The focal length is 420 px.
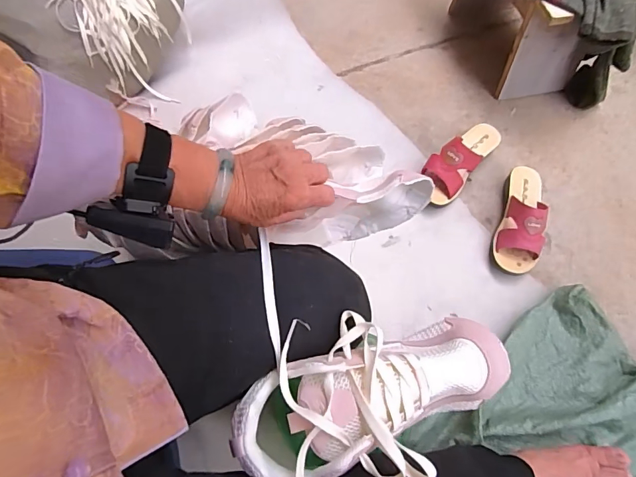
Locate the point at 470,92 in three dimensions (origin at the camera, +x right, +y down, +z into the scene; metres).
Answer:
(0.343, -0.330, 0.954)

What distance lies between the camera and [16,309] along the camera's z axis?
0.249m

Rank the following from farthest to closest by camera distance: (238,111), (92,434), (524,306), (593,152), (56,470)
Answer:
(593,152) > (524,306) > (238,111) > (92,434) > (56,470)

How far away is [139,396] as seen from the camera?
310mm

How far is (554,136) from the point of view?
2.979ft

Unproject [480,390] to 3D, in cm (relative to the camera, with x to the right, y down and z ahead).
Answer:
(14.2, 13.3, 36.9)

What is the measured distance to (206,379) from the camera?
0.362 m

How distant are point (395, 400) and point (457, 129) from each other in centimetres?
71.3

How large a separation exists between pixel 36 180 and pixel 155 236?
0.102 m

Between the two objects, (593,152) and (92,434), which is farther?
(593,152)

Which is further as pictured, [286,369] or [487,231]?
[487,231]

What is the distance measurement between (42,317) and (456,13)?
3.671 feet

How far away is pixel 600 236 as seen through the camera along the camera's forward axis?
81.9 centimetres

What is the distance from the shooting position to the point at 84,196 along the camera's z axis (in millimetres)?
319

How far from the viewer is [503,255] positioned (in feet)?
2.522

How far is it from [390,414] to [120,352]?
8.59 inches

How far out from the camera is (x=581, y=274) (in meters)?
0.783

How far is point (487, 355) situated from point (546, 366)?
1.389 ft

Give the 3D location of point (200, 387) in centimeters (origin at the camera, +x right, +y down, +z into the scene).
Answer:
(-10.1, 12.8, 36.5)

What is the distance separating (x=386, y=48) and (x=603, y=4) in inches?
16.95

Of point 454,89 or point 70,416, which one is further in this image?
point 454,89

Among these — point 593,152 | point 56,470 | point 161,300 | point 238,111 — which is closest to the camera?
point 56,470

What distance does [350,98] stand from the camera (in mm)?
950
